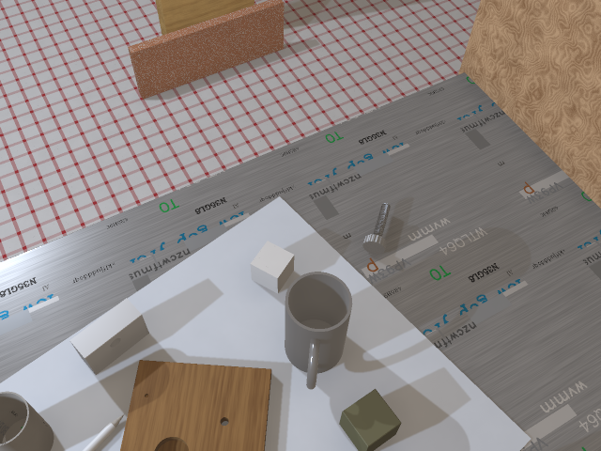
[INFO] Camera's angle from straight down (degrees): 34
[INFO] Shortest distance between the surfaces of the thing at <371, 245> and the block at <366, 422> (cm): 19.0
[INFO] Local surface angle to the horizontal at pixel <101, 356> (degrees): 90
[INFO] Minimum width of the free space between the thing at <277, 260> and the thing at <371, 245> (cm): 9.1
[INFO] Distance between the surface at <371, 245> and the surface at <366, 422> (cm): 23.1
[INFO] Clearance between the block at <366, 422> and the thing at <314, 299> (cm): 3.7
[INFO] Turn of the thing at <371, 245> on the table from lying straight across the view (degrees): 73
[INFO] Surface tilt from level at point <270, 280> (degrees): 89
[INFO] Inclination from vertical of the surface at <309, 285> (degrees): 0
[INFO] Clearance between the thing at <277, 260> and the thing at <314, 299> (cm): 4.5
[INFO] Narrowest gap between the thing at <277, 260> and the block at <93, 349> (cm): 13.6
